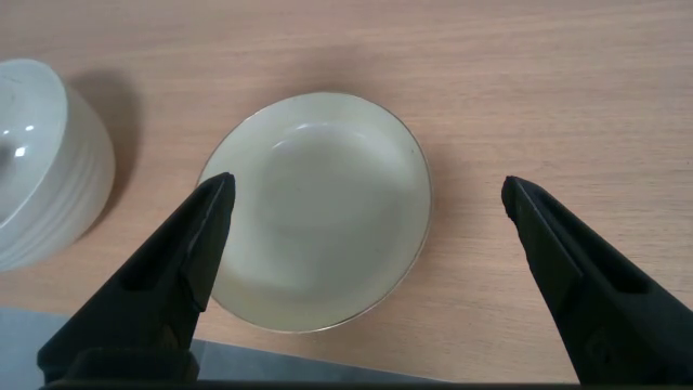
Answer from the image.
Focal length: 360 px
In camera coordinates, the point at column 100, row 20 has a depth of 386 mm.
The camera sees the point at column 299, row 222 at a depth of 209 mm.
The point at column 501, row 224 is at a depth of 180 mm.
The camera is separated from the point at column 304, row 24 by 291 mm.
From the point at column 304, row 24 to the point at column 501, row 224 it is 222 mm.
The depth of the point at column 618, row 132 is 186 mm.
